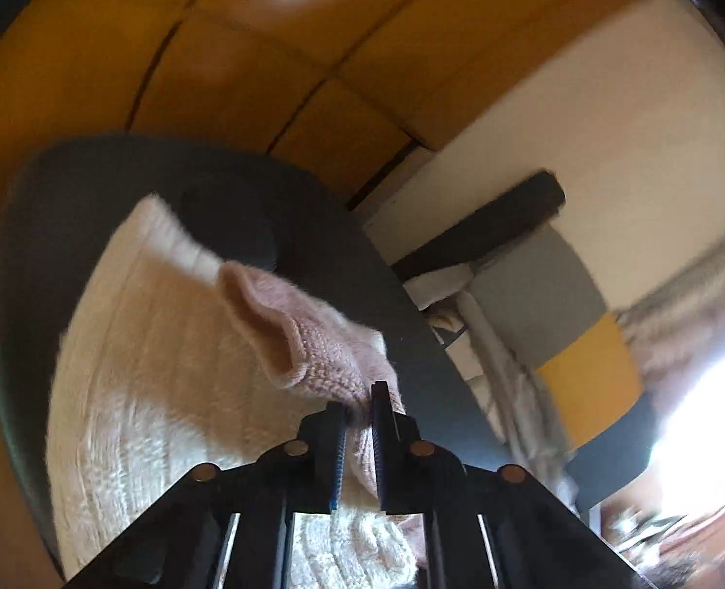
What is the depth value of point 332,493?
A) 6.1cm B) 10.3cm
A
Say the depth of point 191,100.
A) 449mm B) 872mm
A
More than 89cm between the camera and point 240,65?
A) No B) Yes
A
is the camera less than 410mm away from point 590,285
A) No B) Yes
A
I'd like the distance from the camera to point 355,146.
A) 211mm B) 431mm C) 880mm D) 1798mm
C
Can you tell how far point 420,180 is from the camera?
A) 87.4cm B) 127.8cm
B
